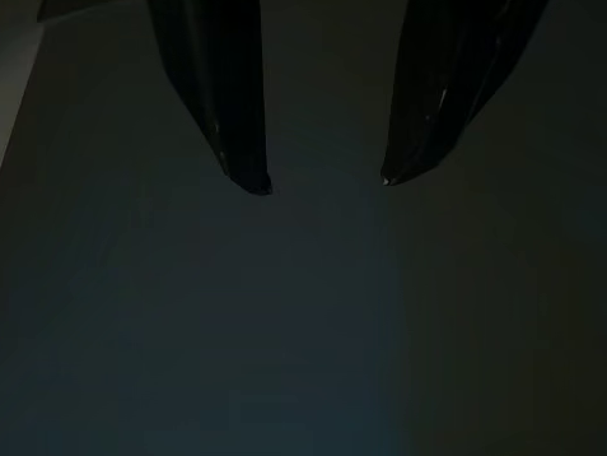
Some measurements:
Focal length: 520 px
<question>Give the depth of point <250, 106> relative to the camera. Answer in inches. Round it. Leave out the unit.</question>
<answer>3</answer>
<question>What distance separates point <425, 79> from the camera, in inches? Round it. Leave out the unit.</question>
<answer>3</answer>
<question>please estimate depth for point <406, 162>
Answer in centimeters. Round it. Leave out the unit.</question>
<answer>10</answer>
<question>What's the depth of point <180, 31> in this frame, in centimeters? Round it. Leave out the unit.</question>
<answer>7</answer>
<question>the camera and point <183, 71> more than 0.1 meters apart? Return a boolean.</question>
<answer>False</answer>
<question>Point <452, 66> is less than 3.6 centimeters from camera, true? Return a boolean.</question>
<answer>False</answer>
